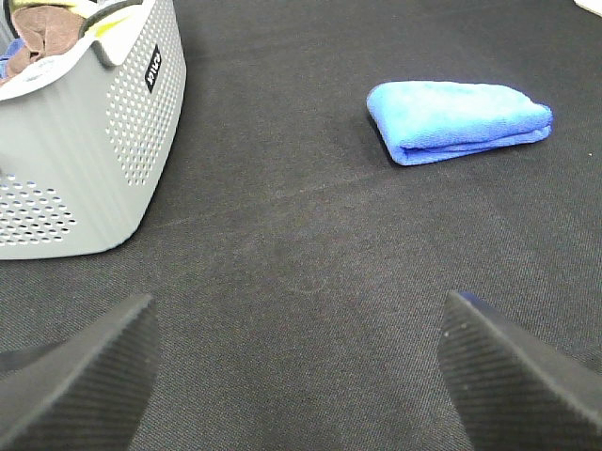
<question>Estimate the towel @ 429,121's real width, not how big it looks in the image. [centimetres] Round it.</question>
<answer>About 8 centimetres.</answer>
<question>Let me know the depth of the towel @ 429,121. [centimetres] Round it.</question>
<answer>About 47 centimetres.</answer>
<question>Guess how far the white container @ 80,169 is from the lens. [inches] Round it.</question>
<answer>About 14 inches.</answer>
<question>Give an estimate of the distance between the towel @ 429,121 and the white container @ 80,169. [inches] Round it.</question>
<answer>About 13 inches.</answer>
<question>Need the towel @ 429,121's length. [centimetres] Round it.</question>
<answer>About 18 centimetres.</answer>
